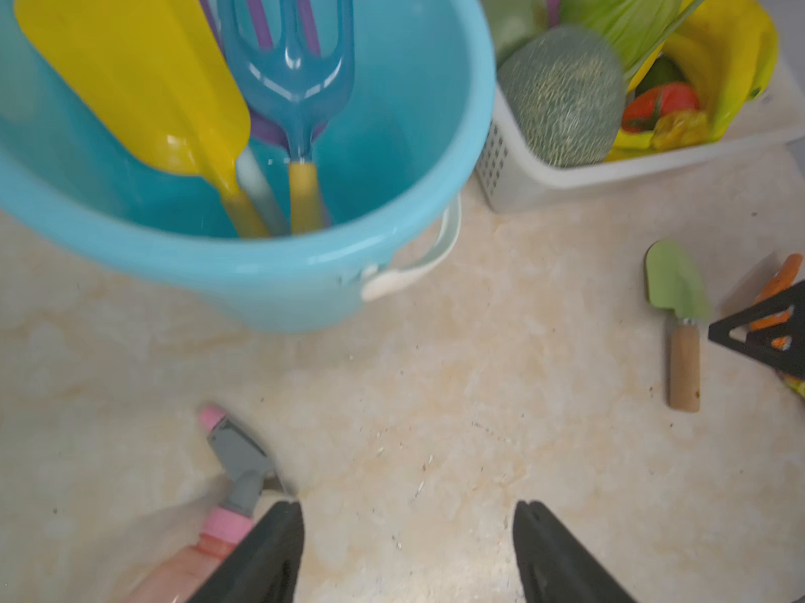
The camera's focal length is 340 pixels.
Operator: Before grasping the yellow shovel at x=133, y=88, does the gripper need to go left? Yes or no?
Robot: yes
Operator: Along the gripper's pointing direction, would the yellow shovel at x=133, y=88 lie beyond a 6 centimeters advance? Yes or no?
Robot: yes
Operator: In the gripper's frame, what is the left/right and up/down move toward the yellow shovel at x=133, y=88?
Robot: 12.3 centimeters to the left and 10.5 centimeters up
